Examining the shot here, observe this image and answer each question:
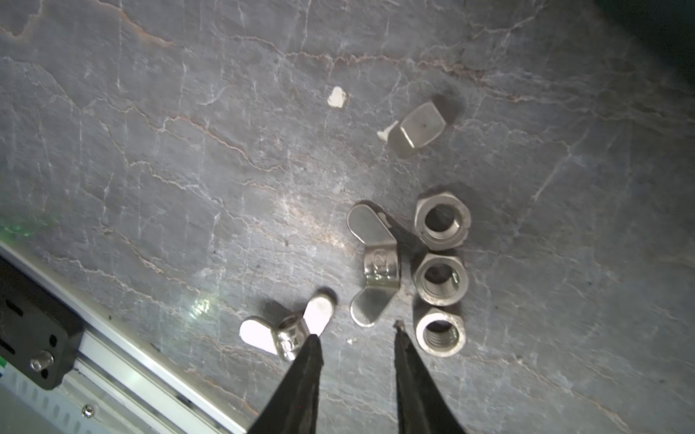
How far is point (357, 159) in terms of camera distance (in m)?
0.122

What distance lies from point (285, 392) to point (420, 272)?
0.071 m

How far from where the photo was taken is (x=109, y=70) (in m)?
0.136

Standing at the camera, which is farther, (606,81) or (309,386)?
(606,81)

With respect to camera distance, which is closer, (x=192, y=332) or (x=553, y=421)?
(x=553, y=421)

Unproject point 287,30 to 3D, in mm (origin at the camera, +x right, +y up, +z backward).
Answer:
(-32, 78, -114)

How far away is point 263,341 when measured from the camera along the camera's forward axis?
0.138 m

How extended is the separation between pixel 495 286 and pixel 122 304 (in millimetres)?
242

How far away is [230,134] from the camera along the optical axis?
0.429ft

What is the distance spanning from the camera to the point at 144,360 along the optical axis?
0.583 feet

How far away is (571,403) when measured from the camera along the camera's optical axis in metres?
0.129

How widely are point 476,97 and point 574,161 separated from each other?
0.161ft

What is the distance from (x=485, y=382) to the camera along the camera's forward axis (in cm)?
13.5

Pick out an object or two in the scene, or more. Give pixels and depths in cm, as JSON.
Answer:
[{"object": "wing nut", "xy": [286, 335], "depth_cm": 13.3}, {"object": "hex nut", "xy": [440, 333], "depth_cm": 13.2}]

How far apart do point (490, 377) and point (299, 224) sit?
130 millimetres

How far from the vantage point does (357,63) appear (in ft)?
0.368

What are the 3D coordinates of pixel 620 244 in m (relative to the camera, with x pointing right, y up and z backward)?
(0.117, -0.015, -0.109)

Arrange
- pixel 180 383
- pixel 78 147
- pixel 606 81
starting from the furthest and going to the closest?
pixel 180 383 > pixel 78 147 > pixel 606 81
